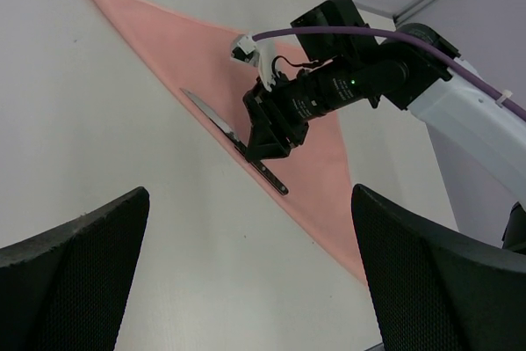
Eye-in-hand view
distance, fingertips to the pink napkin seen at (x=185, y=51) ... 17.6 inches
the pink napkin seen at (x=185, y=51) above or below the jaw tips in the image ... above
